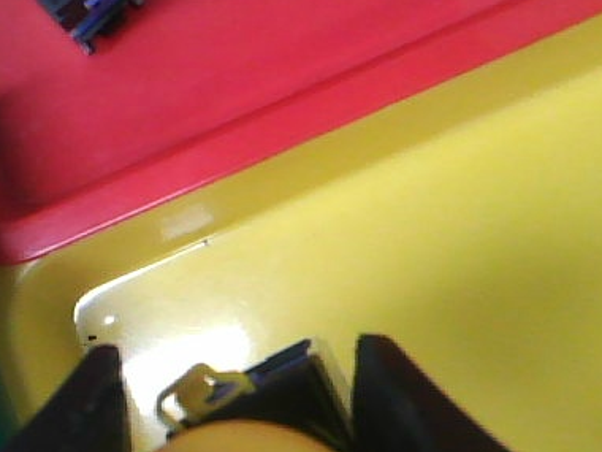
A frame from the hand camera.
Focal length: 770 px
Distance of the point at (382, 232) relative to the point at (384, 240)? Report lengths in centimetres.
0.3 centimetres.
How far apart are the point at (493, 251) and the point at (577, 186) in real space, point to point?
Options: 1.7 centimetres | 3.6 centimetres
3.6 centimetres
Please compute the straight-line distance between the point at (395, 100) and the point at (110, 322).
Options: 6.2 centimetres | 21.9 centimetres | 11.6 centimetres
11.6 centimetres
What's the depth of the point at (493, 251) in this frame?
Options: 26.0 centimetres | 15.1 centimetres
26.0 centimetres
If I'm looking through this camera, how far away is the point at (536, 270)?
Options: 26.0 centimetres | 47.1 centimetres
26.0 centimetres
